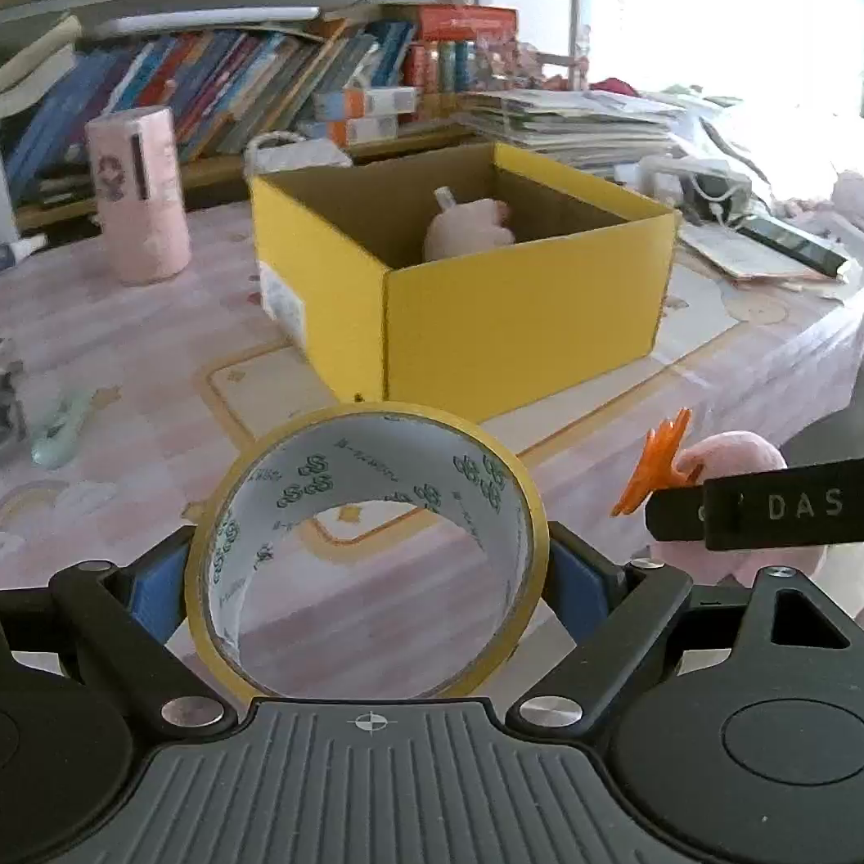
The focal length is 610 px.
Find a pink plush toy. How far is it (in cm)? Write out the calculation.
Position in the image: (466, 227)
Edges: (429, 226), (508, 212)
Size in pixels = √((508 − 429)² + (226 − 212)²) = 80 px
Real size ≈ 6.7 cm
Distance = focal length × real size / size in pixels = 610 × 6.7 / 80 = 51.1 cm
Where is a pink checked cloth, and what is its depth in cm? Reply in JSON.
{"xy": [110, 345], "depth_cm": 46.9}
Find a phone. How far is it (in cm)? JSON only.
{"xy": [789, 243], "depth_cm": 62.8}
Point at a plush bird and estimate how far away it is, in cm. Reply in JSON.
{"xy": [740, 456], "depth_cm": 18.9}
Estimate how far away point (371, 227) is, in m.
0.512
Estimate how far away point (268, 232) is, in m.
0.444
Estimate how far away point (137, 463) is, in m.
0.354
